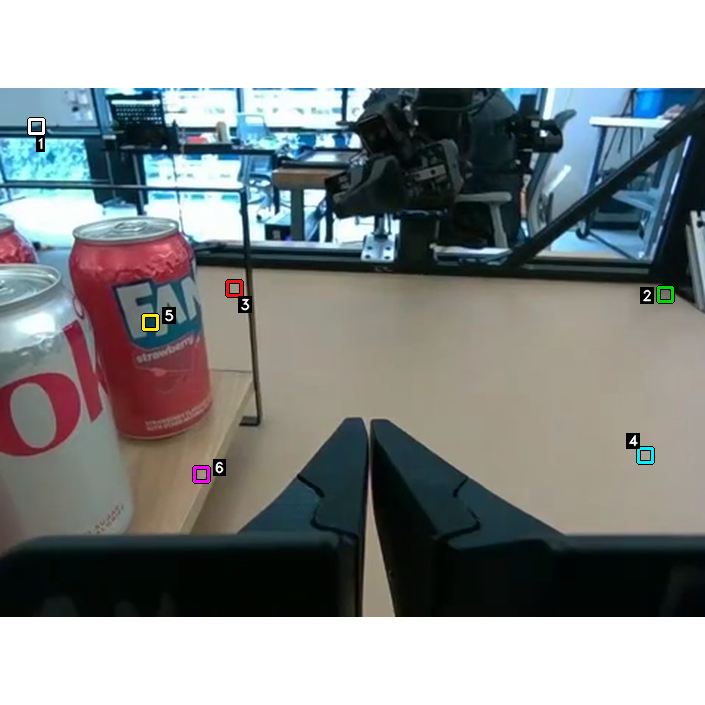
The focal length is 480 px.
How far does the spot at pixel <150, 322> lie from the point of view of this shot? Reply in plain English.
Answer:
Approximately 24.5 centimetres.
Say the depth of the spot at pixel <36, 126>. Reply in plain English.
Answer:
Depth: 363.2 centimetres.
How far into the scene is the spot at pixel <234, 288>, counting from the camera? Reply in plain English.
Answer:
About 68.4 centimetres.
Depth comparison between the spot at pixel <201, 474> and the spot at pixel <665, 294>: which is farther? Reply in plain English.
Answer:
The spot at pixel <665, 294> is the farther one.
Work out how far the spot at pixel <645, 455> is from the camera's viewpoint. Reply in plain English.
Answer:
The spot at pixel <645, 455> sits about 36.9 centimetres away.
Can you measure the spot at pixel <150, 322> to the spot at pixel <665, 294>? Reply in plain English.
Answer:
About 72.1 centimetres, straight-line.
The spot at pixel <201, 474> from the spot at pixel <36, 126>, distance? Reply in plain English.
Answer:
457.2 centimetres or so.
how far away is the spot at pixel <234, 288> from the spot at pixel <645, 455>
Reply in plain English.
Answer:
Close to 53.2 centimetres.
